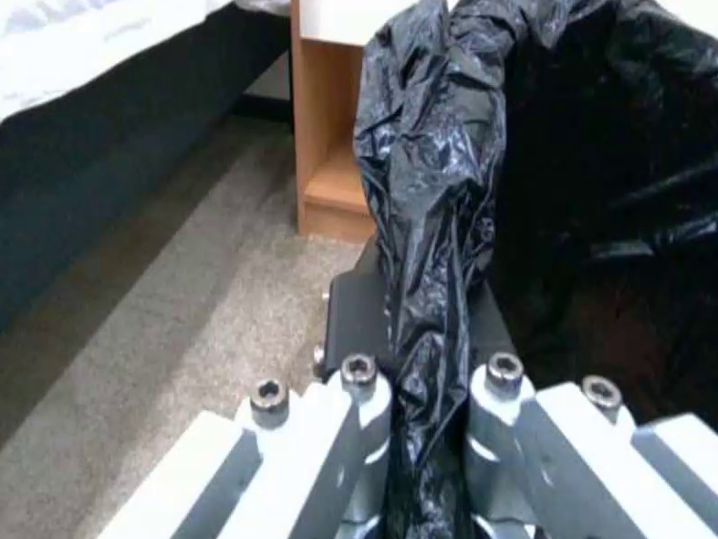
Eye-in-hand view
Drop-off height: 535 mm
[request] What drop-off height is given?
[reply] 535 mm
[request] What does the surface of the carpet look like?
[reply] Speckled
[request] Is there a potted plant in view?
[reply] No
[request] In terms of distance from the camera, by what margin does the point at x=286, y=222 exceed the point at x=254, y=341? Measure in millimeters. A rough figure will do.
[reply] 200 millimeters.
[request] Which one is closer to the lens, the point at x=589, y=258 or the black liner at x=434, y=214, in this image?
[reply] The black liner at x=434, y=214.
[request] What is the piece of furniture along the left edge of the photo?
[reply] A bed
